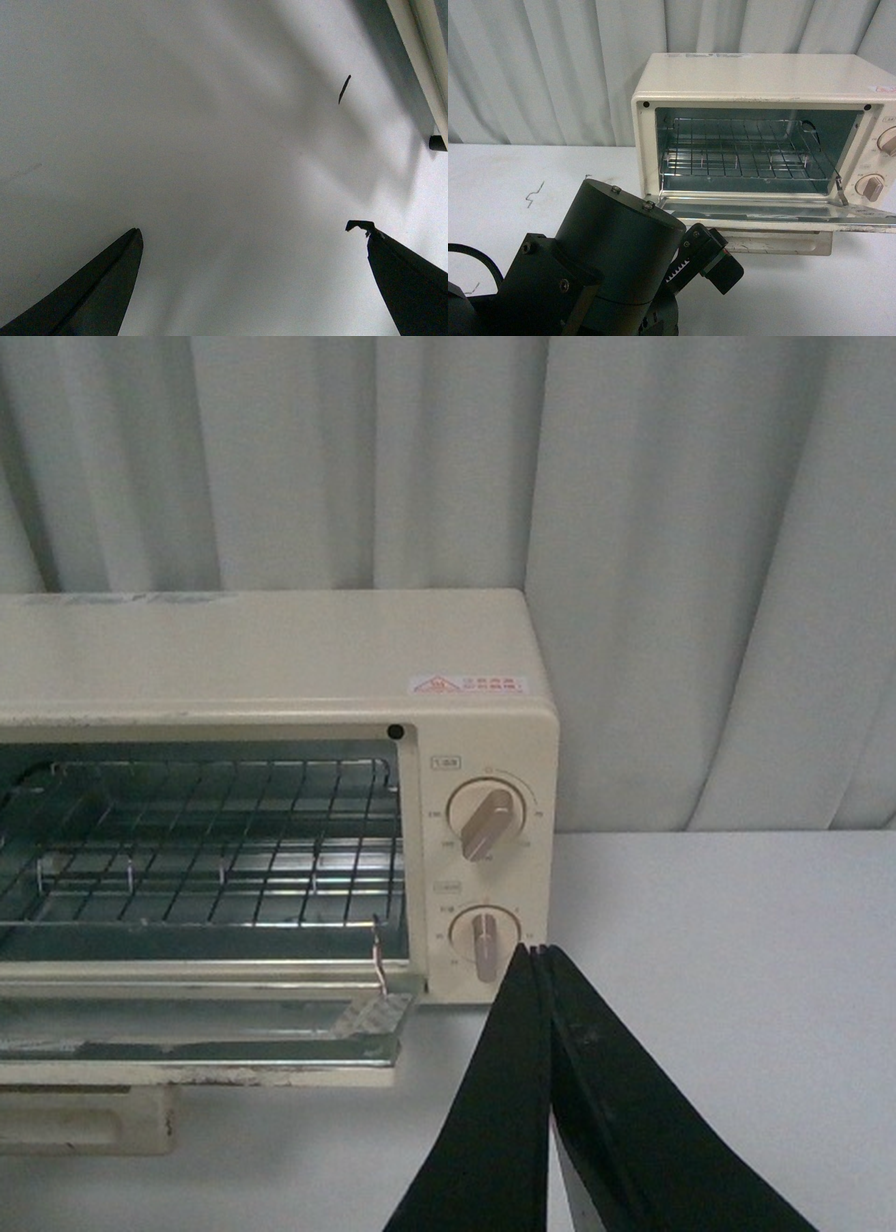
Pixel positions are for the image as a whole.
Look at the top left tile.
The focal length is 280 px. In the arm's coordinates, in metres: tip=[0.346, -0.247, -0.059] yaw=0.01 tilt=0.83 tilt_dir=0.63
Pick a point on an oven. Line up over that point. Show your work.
Oven: at (427, 63)
Going straight down, the gripper lands at: (207, 218)
Error right in the image ~ 0.134 m
Error up in the image ~ 0.085 m
Image right, in the arm's axes = (cos(yaw), sin(yaw)) = (cos(0.01), sin(0.01)) = (1.000, 0.010)
Image up, in the arm's axes = (-sin(yaw), cos(yaw)) = (-0.010, 1.000)
Move = error right * image right + error up * image up = 0.134 * (1.000, 0.010) + 0.085 * (-0.010, 1.000) = (0.133, 0.086) m
Goal = tip + move = (0.346, -0.247) + (0.133, 0.086) = (0.479, -0.161) m
Distance to move = sqrt(0.133**2 + 0.086**2) = 0.158 m
Lined up before the move (within 0.02 m)? 0.158 >= 0.02, so no
